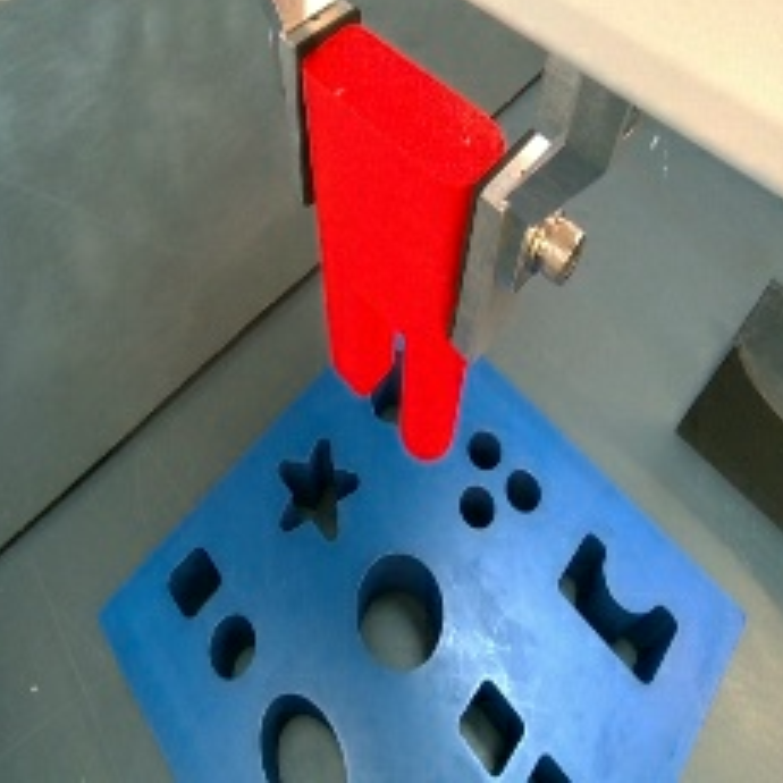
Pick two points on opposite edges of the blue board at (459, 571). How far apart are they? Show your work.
Actual size ≈ 28.3 cm
Edges: (141, 571), (699, 571)
Apparent size = 699 − 141 = 558 px
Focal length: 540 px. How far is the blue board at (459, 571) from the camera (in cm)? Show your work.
Depth = focal length × actual size / apparent size = 540 × 28.3 / 558 = 27.4 cm
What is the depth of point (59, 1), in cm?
32.2
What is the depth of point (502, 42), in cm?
53.1
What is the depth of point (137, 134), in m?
0.35
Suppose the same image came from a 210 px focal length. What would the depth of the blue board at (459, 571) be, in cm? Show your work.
Depth = focal length × actual size / apparent size = 210 × 28.3 / 558 = 10.7 cm
